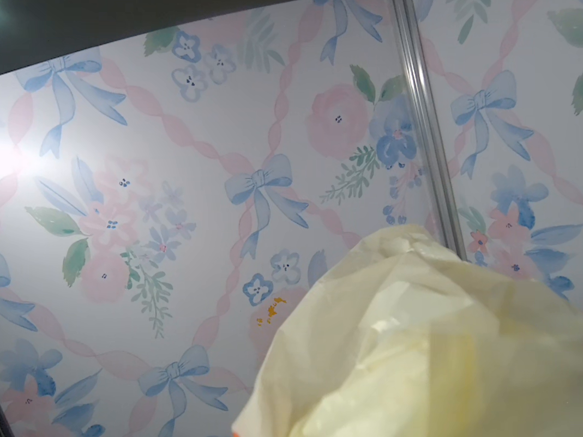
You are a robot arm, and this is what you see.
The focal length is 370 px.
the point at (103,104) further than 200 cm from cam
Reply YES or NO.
NO
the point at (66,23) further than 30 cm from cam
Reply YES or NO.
YES
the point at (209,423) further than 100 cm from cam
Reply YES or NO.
NO
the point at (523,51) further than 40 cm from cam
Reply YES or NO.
YES
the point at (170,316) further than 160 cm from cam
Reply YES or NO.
NO
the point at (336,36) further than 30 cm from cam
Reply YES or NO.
YES
